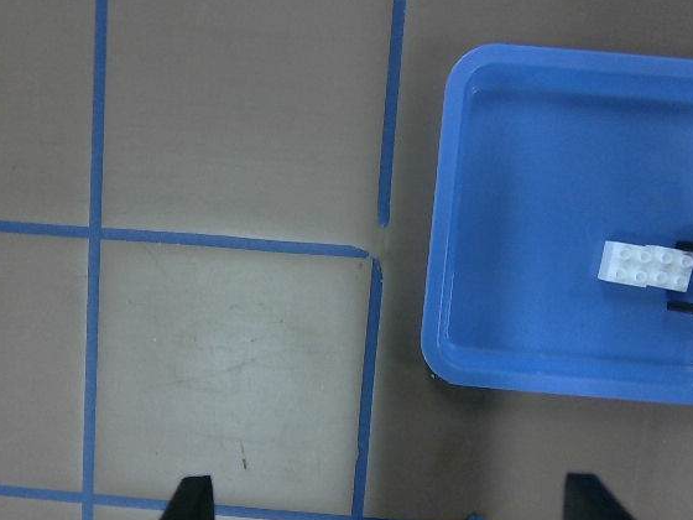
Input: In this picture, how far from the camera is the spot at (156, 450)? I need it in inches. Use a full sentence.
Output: Seen from the camera, the spot at (156, 450) lies at a depth of 19.8 inches.
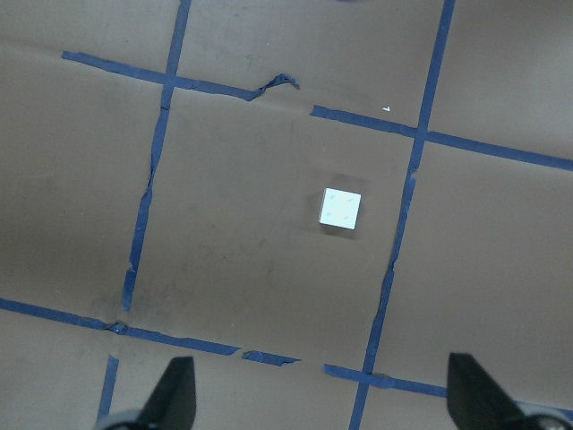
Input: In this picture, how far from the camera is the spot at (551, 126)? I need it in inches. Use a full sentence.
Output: Seen from the camera, the spot at (551, 126) lies at a depth of 15.2 inches.
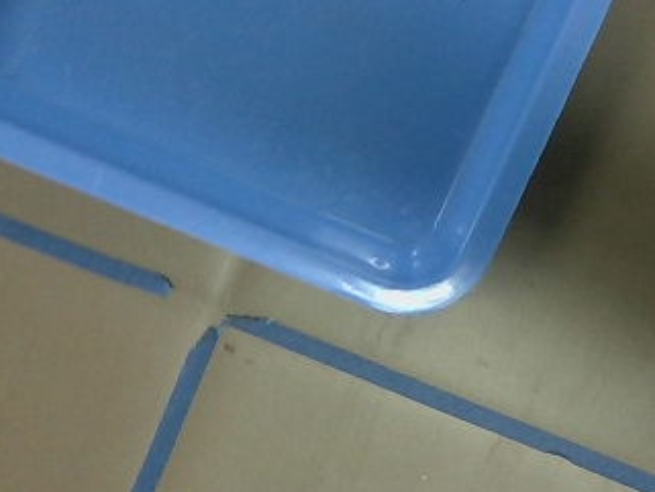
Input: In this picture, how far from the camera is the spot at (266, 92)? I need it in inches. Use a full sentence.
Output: Seen from the camera, the spot at (266, 92) lies at a depth of 17.3 inches.
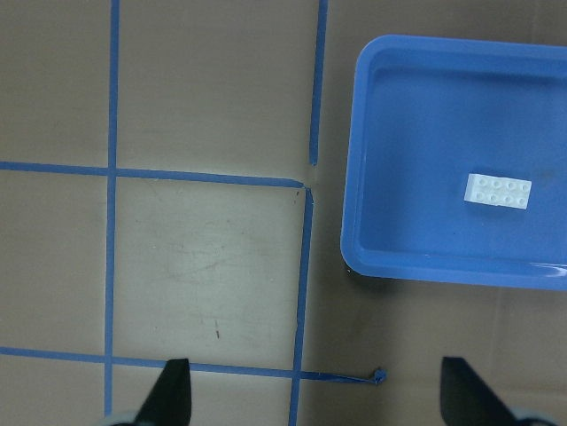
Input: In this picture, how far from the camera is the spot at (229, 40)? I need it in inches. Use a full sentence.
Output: Seen from the camera, the spot at (229, 40) lies at a depth of 18.7 inches.
